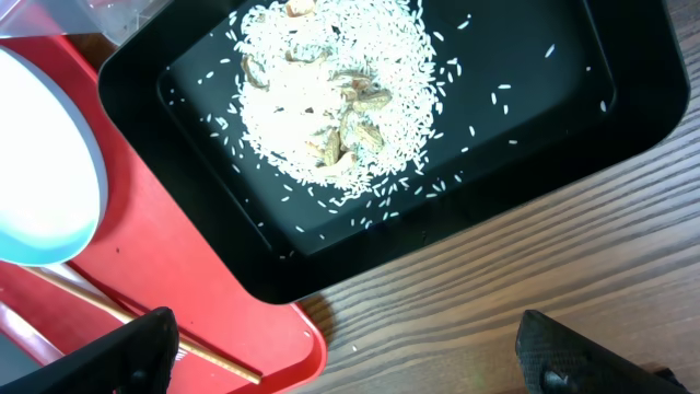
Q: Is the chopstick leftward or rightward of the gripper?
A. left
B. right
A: A
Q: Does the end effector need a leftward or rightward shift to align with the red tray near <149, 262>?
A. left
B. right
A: A
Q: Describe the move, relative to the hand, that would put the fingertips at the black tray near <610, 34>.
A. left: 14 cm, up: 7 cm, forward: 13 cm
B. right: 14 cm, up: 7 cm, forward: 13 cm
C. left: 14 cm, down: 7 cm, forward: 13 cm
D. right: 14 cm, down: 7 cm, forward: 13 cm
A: B
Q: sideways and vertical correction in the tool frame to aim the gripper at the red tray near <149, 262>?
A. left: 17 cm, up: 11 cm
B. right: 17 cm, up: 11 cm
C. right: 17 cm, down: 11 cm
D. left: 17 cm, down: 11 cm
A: D
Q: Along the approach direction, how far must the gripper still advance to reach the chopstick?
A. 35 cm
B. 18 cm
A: B
